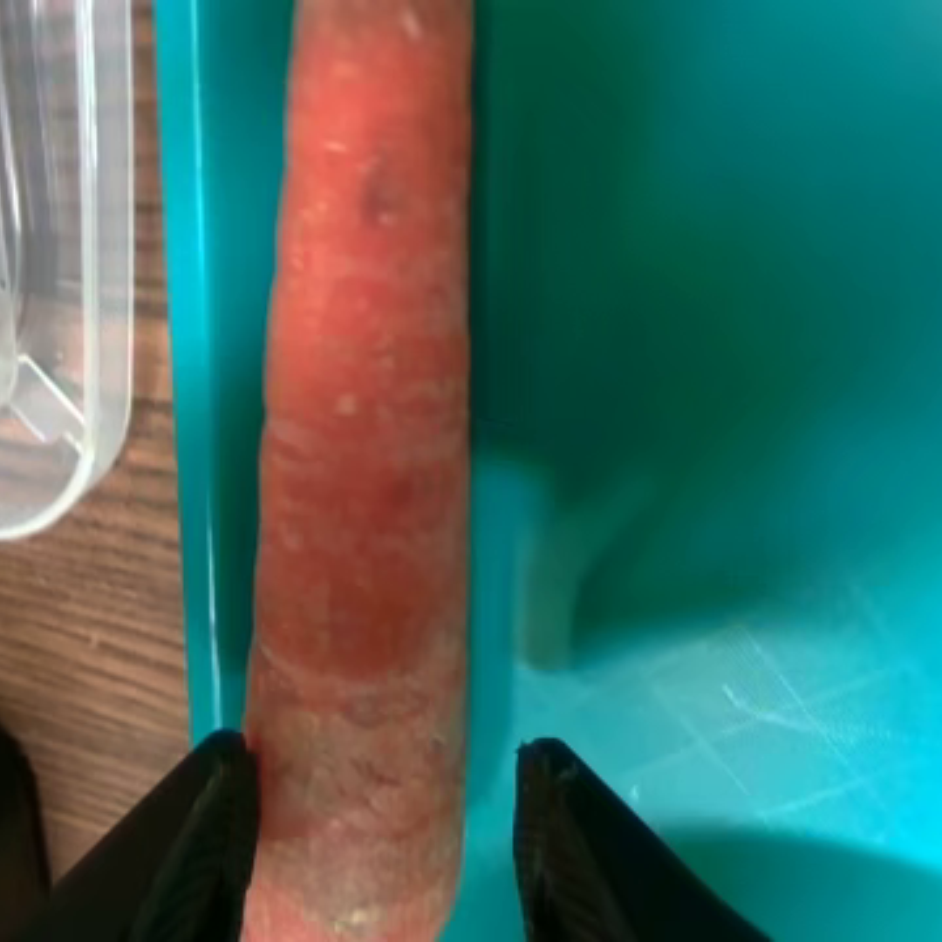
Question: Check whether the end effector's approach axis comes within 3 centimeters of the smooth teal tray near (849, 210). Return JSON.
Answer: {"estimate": false}

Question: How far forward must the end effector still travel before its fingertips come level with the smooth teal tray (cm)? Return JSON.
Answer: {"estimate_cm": 0.8}

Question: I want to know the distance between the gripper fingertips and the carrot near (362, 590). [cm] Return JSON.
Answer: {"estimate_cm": 2.6}

